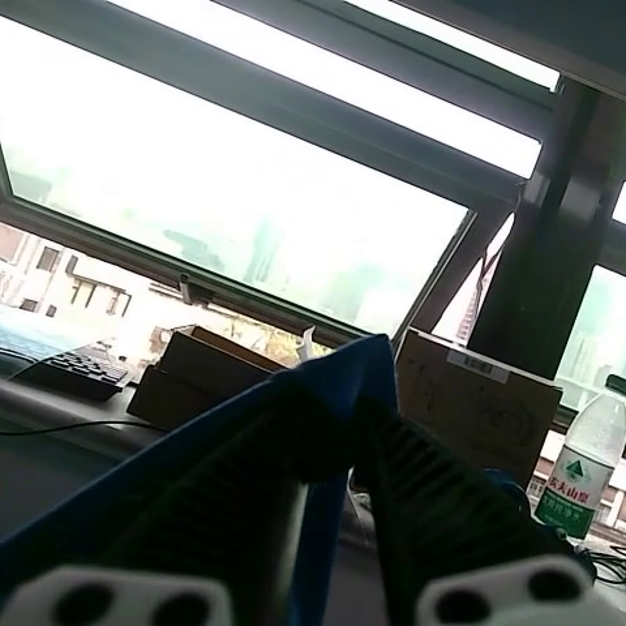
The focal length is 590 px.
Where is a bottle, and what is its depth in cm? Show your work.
Position in the image: (596, 436)
Opposite edges: (558, 525), (623, 379)
Apparent span = √((623 - 558)² + (525 - 379)²) = 160 px
Actual span ≈ 19.6 cm
Depth = focal length × actual span / apparent span = 590 × 19.6 / 160 = 72.3 cm
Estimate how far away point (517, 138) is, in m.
0.845
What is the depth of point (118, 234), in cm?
105.3
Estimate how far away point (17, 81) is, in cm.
85.2
